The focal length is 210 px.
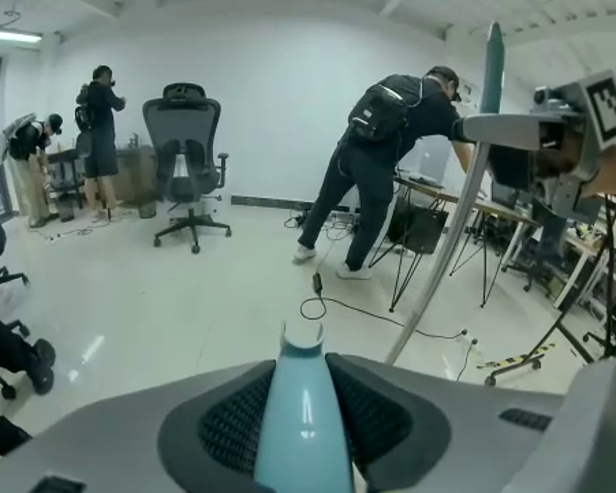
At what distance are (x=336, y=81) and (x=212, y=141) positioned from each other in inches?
69.31

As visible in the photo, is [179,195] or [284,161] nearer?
[179,195]

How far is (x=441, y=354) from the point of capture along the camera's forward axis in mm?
913

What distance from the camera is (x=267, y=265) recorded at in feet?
4.736

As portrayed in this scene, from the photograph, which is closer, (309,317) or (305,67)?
(309,317)

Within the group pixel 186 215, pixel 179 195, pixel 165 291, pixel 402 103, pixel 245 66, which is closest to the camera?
pixel 402 103

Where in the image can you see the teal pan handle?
(302,444)

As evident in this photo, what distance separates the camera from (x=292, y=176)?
255.2 centimetres

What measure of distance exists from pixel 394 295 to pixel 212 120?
1665mm

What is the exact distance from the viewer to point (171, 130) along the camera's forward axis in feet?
3.674

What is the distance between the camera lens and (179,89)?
3.278 ft

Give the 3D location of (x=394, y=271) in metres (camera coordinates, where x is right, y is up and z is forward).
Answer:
(0.714, -0.200, 1.640)

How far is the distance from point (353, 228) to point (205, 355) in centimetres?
191.6

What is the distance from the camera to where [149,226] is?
1730 mm

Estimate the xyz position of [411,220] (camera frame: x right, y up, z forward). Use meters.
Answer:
(0.973, 0.248, 1.832)

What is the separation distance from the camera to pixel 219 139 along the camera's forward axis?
2.257 metres

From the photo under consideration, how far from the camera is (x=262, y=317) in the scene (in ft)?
3.310

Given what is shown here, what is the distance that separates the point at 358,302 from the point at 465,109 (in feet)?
9.632
